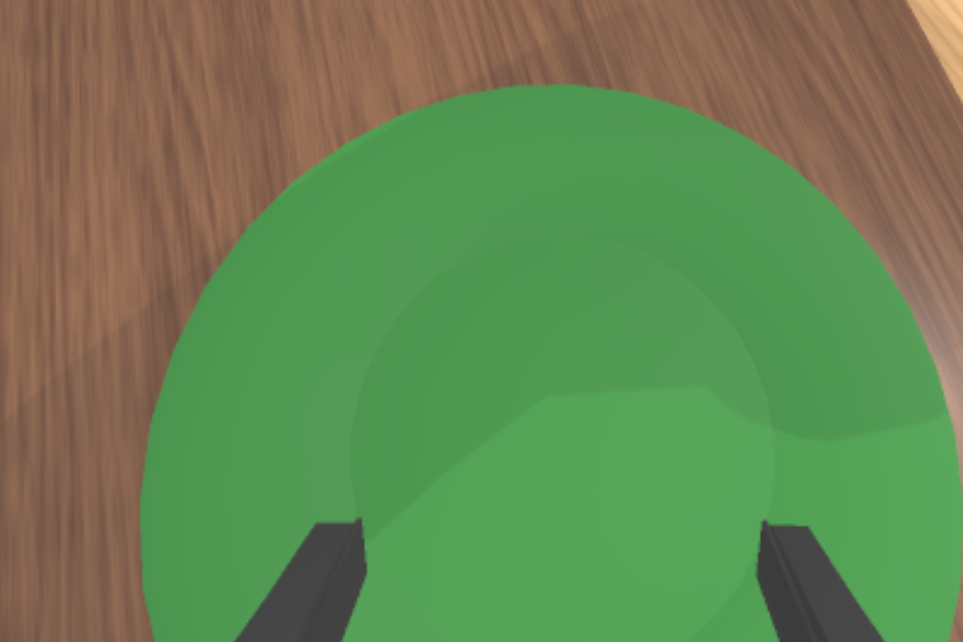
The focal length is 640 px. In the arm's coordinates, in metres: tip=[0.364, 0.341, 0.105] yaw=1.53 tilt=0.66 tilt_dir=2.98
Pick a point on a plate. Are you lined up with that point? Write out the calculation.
Plate: at (551, 498)
Where the gripper would land if it went straight down: (543, 525)
Error right in the image ≈ 0.002 m
Error up in the image ≈ 0.006 m
Image right, in the arm's axes = (cos(yaw), sin(yaw)) = (cos(1.53), sin(1.53)) = (0.041, 0.999)
Image up, in the arm's axes = (-sin(yaw), cos(yaw)) = (-0.999, 0.041)
Move = error right × image right + error up × image up = 0.002 × (0.041, 0.999) + 0.006 × (-0.999, 0.041) = (-0.006, 0.002) m
Goal = tip + move = (0.364, 0.341) + (-0.006, 0.002) = (0.358, 0.343) m
Length of the move = √((-0.006)² + 0.002²) = 0.006 m
Lined up (within 0.02 m)? 0.006 < 0.02, so yes
